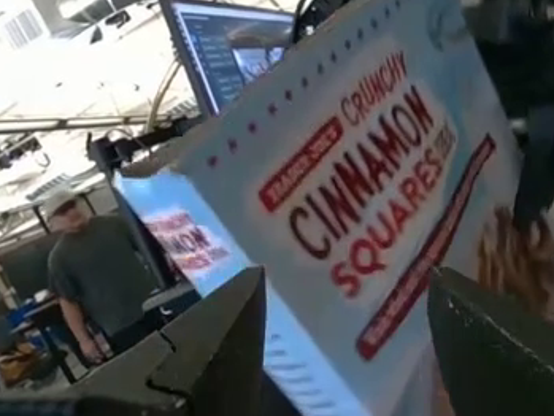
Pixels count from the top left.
### What's the camera depth reading for pixel 18,335?
approx. 428.2 centimeters

### Tell which is farther away: pixel 454,137 or pixel 334,170.
pixel 454,137

### Pixel 484,105 or pixel 296,102: which one is farther away from the camera?
pixel 484,105

### Estimate the camera's range to pixel 140,0.
approx. 359.1 centimeters

